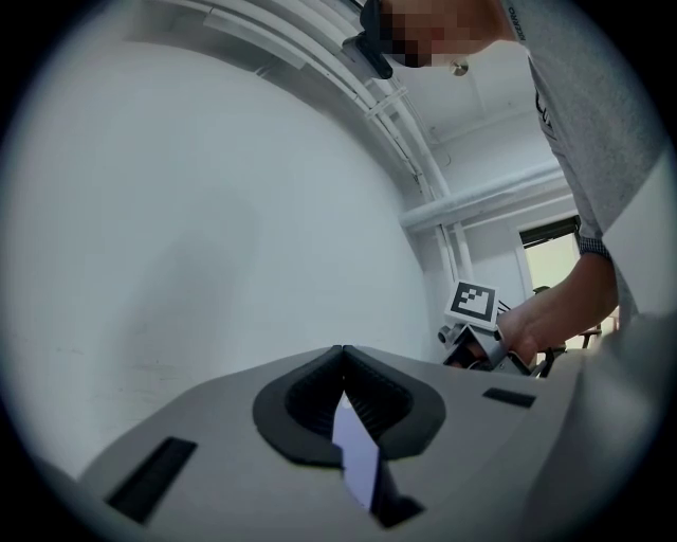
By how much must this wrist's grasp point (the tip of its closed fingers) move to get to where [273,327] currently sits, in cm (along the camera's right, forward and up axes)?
(-18.5, 28.6, -10.8)

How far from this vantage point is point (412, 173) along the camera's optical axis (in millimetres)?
1362

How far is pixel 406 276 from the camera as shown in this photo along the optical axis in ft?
3.73

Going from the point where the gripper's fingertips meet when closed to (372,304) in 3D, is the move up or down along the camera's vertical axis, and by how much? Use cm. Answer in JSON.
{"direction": "down", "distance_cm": 12.6}

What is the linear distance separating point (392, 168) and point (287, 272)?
167.3cm

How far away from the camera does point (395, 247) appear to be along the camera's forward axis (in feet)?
3.62

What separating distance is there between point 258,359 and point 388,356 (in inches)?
15.11

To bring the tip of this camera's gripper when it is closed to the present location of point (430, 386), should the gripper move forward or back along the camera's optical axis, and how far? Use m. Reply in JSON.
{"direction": "back", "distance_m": 0.055}

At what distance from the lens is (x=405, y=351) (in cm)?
91.7

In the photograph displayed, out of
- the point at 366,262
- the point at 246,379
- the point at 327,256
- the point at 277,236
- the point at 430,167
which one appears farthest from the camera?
the point at 430,167

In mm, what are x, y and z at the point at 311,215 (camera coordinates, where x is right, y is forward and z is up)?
(-108, 603, 205)

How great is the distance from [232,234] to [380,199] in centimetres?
102.8

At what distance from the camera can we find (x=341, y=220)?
0.73m

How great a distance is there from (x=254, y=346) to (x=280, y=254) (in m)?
0.27

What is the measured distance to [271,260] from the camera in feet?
1.46

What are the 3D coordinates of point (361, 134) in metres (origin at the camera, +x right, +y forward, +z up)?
(0.198, 1.188, 1.196)

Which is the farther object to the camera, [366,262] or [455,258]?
[455,258]

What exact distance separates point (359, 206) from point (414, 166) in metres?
0.98

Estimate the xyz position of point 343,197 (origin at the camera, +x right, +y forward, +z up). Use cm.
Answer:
(2.1, 78.5, 36.3)

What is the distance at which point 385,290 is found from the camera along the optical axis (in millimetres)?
878

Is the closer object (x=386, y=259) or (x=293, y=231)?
(x=293, y=231)

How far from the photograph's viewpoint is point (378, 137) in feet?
4.22

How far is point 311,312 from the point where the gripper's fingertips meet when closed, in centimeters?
41.6

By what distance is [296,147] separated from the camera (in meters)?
0.63

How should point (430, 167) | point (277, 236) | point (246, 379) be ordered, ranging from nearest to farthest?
point (246, 379) → point (277, 236) → point (430, 167)

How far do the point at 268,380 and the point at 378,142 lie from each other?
1.88 m

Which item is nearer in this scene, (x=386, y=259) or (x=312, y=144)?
(x=312, y=144)
